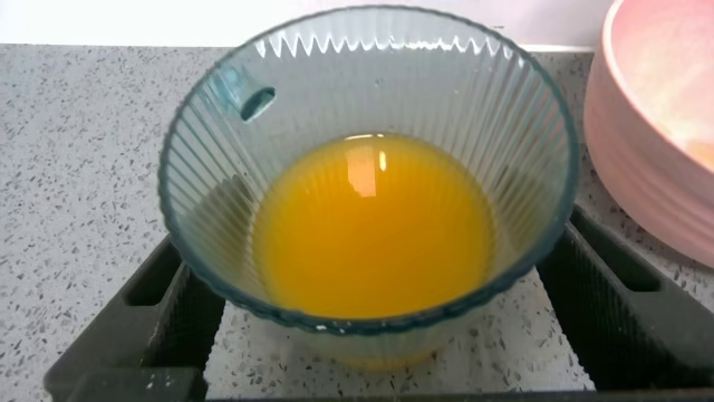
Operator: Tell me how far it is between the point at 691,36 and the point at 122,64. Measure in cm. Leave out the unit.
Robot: 35.8
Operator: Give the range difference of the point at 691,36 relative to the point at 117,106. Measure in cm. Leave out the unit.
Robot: -9.6
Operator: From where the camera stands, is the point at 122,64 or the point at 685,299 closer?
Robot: point at 685,299
